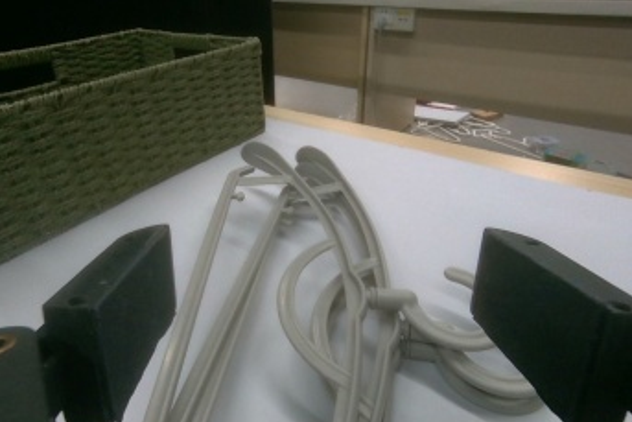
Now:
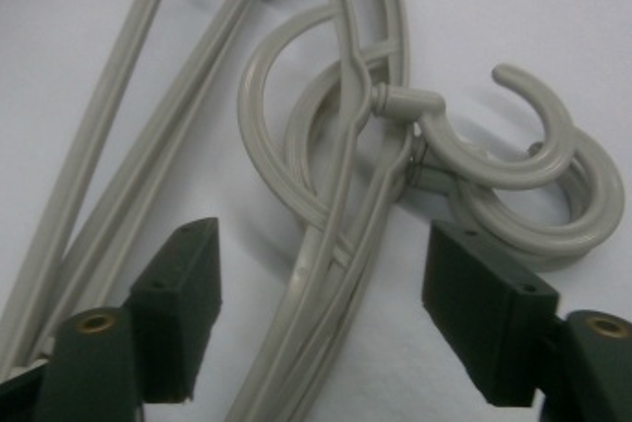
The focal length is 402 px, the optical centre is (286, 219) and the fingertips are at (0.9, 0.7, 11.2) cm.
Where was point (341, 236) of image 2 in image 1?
[362, 396]
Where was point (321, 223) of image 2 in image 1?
[347, 384]
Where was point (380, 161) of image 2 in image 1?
[380, 340]
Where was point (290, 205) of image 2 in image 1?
[323, 373]
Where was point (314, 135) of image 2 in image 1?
[329, 326]
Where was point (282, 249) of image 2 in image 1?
[317, 414]
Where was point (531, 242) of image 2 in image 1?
[504, 389]
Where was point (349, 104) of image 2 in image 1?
[352, 302]
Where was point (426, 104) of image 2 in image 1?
[404, 298]
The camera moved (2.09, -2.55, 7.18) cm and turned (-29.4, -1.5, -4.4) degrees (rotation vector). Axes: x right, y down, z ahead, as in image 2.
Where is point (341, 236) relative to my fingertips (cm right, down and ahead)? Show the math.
In image 1: (362, 396)
Lens distortion: small
Without the rotation = (362, 396) rotated by (29.4, 1.5, 4.4) degrees = (361, 185)
Parallax in y = 185 - 236 = -51 px
Pixels from centre = 185 - 219 = -34 px
Depth = (focal length * move down - pixels from centre * move ahead) / parallax = (402 * (-2.55) - (-34) * 7.18) / (-51) = (-1025.1 - (-244.12)) / (-51) = -780.98 / (-51) = 15.3 cm
Right of the camera = (x - centre x) * depth / focal length = (341 - 286) * 15.3 / 402 = 2.1 cm
Down from the camera = (y - centre y) * depth / focal length = (236 - 219) * 15.3 / 402 = 0.6 cm
From the fingertips = (right, down, depth) - fingertips = (2.1, 0.6, 15.3) - (0.9, 0.7, 11.2) = (1.2, -0.1, 4.1) cm
Would the fingertips close on that exact spot? no
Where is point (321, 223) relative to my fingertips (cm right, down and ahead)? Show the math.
In image 1: (347, 384)
Lens distortion: small
Without the rotation = (347, 384) rotated by (29.4, 1.5, 4.4) degrees = (349, 174)
Parallax in y = 174 - 223 = -49 px
Pixels from centre = 174 - 219 = -45 px
Depth = (focal length * move down - pixels from centre * move ahead) / parallax = (402 * (-2.55) - (-45) * 7.18) / (-49) = (-1025.1 - (-323.1)) / (-49) = -702 / (-49) = 14.3 cm
Right of the camera = (x - centre x) * depth / focal length = (321 - 286) * 14.3 / 402 = 1.2 cm
Down from the camera = (y - centre y) * depth / focal length = (223 - 219) * 14.3 / 402 = 0.1 cm
From the fingertips = (right, down, depth) - fingertips = (1.2, 0.1, 14.3) - (0.9, 0.7, 11.2) = (0.3, -0.6, 3.1) cm
Would the fingertips close on that exact spot? no
